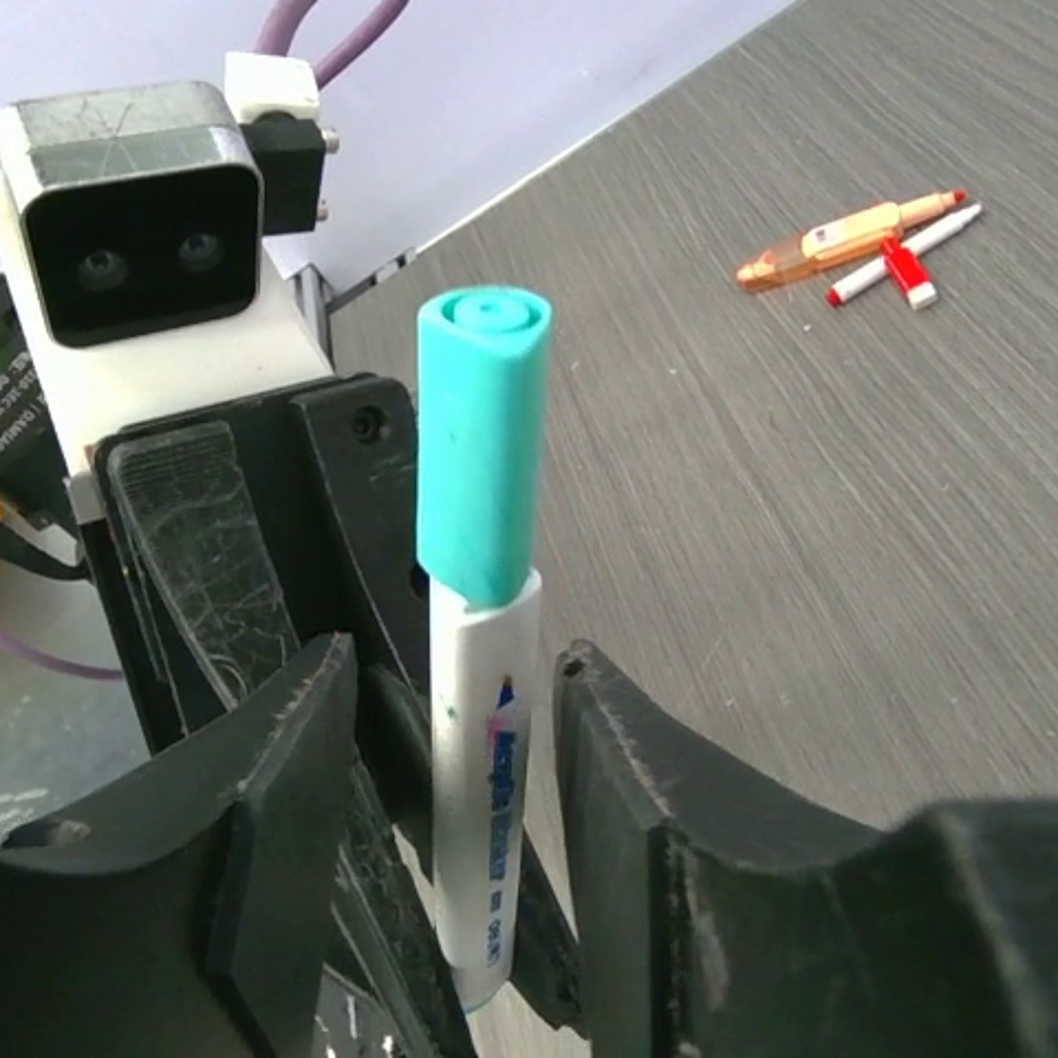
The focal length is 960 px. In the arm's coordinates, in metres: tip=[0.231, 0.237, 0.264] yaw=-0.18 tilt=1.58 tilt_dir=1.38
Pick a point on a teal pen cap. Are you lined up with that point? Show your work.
Teal pen cap: at (481, 320)
Going straight down, the gripper lands at: (818, 1024)
Gap right in the image ≈ 0.039 m, ignoring height (the point only appears left of the landing spot because of the viewpoint)
Gap up in the image ≈ -0.013 m, ignoring height (the point only appears above the landing spot because of the viewpoint)
Image right, in the arm's axes = (cos(yaw), sin(yaw)) = (cos(-0.18), sin(-0.18)) = (0.984, -0.179)
Image up, in the arm's axes = (-sin(yaw), cos(yaw)) = (0.179, 0.984)
Move = gap right × image right + gap up × image up = 0.039 × (0.984, -0.179) + (-0.013) × (0.179, 0.984) = (0.036, -0.020) m
Goal = tip + move = (0.231, 0.237) + (0.036, -0.020) = (0.267, 0.217) m
Distance to move = √(0.036² + (-0.020)²) = 0.041 m
Lined up (within 0.02 m)? 0.041 ≥ 0.02, so no
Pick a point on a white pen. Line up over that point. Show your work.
White pen: at (948, 225)
Going straight down, the gripper lands at: (818, 1024)
Gap right in the image ≈ 0.152 m
Gap up in the image ≈ 0.338 m
Image right, in the arm's axes = (cos(yaw), sin(yaw)) = (cos(-0.18), sin(-0.18)) = (0.984, -0.179)
Image up, in the arm's axes = (-sin(yaw), cos(yaw)) = (0.179, 0.984)
Move = gap right × image right + gap up × image up = 0.152 × (0.984, -0.179) + 0.338 × (0.179, 0.984) = (0.210, 0.305) m
Goal = tip + move = (0.231, 0.237) + (0.210, 0.305) = (0.441, 0.542) m
Distance to move = √(0.210² + 0.305²) = 0.370 m
Lined up to begin with (within 0.02 m)? 0.370 ≥ 0.02, so no
